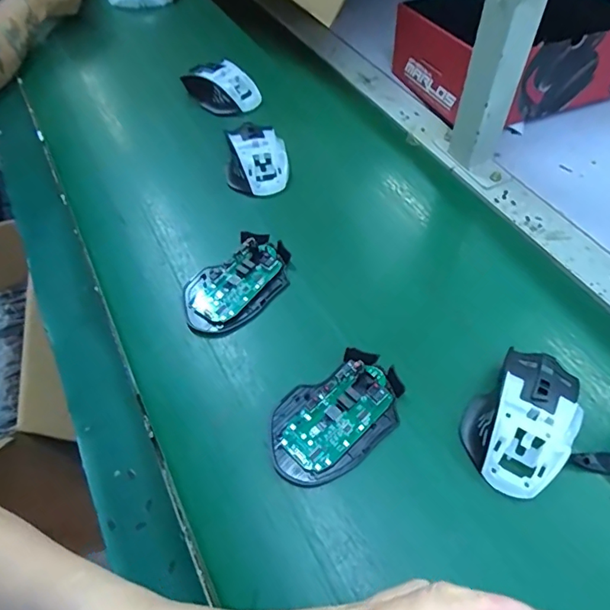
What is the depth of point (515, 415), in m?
0.334
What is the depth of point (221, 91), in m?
0.585
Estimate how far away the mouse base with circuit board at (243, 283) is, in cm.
44.1
